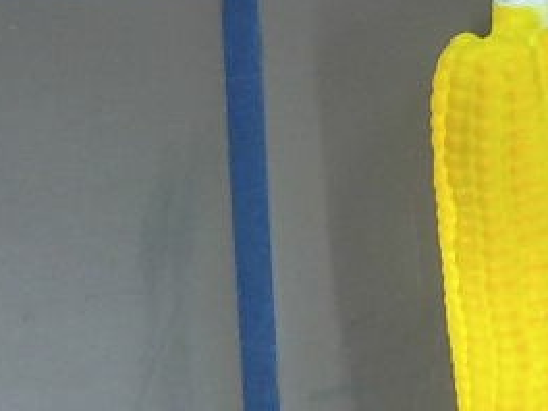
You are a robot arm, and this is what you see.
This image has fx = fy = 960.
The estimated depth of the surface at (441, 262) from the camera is 0.259 m.
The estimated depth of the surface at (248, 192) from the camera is 0.263 m.
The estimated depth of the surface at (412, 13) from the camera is 0.252 m.
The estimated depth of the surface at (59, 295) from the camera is 0.272 m.
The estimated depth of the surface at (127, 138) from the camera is 0.265 m.
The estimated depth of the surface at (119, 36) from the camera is 0.262 m.
